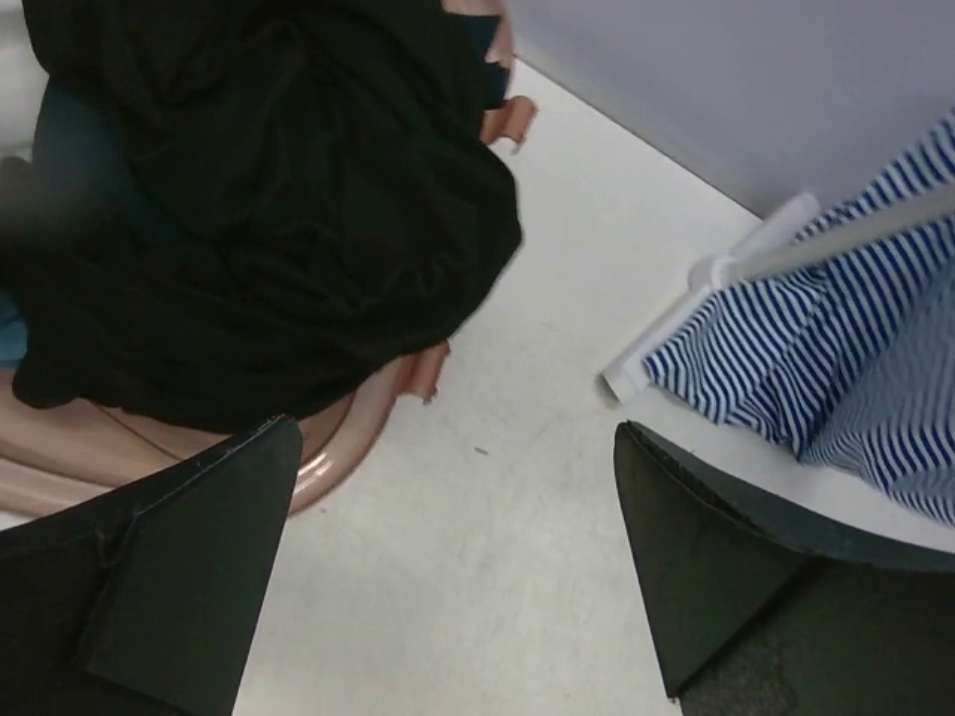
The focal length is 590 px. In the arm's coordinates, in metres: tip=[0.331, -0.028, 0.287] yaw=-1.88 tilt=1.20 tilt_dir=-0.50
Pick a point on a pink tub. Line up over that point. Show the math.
Pink tub: at (340, 436)
Spot straight below the gripper: (328, 477)
Offset right in the picture ≈ 0.007 m
Offset up in the picture ≈ 0.023 m
Picture right, in the arm's axes = (cos(yaw), sin(yaw)) = (cos(-1.88), sin(-1.88)) = (-0.304, -0.953)
Picture up, in the arm's axes = (-sin(yaw), cos(yaw)) = (0.953, -0.304)
Move = offset right × picture right + offset up × picture up = 0.007 × (-0.304, -0.953) + 0.023 × (0.953, -0.304) = (0.020, -0.014) m
Goal = tip + move = (0.331, -0.028) + (0.020, -0.014) = (0.351, -0.042) m
Distance to move = √(0.020² + (-0.014)²) = 0.024 m
Lined up already (within 0.02 m)? 0.024 ≥ 0.02, so no
